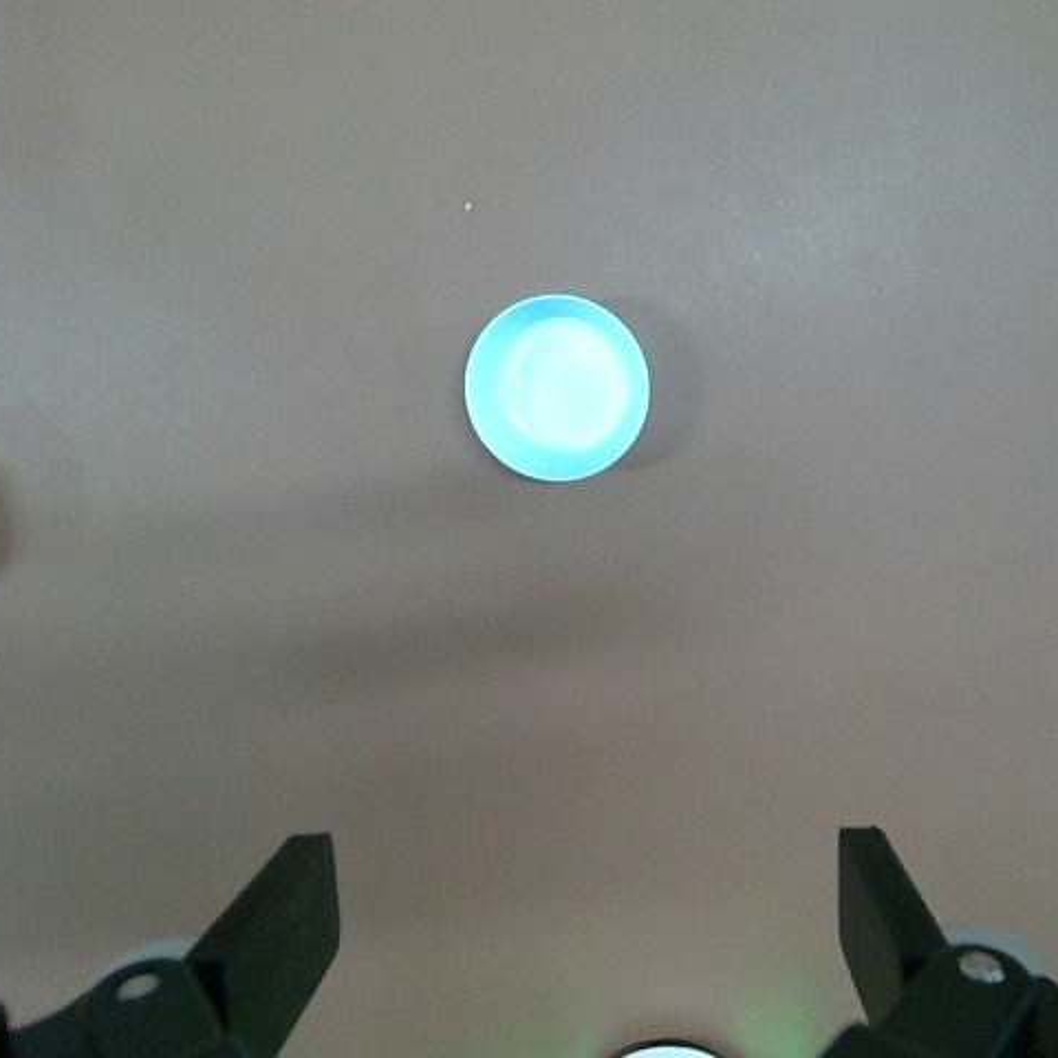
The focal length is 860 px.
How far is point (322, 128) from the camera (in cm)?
56.4
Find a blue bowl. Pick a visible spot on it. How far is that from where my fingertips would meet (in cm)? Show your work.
Where the fingertips would meet: pixel (588, 843), depth ≈ 16.4 cm
Blue bowl: pixel (558, 373), depth ≈ 58.6 cm
Ahead = object depth − fingertip depth = 58.6 − 16.4 = 42.2 cm
Right of the fingertips ≈ -4.8 cm
Down from the fingertips ≈ -16.9 cm
Straight-line distance = √(ahead² + right² + down²) = √(42.2² + (-4.8)² + (-16.9)²) = 45.7 cm
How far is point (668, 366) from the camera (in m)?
0.591
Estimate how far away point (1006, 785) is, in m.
0.648
